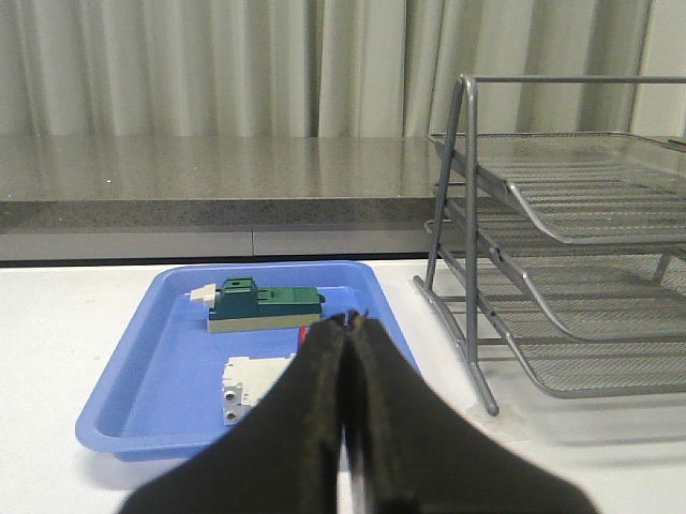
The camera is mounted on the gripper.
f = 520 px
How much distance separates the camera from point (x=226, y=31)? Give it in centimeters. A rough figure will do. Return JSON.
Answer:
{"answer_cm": 116}
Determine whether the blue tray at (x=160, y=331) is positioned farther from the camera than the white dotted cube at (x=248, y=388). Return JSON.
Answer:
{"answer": true}
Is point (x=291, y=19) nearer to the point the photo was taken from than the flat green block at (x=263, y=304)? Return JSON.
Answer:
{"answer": false}
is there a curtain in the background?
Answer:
yes, there is
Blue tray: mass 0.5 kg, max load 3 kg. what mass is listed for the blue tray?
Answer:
0.5 kg
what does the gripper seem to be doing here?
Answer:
picking or placing small blocks
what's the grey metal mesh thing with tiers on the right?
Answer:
a wire rack
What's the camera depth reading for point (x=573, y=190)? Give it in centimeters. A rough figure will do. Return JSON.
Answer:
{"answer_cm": 52}
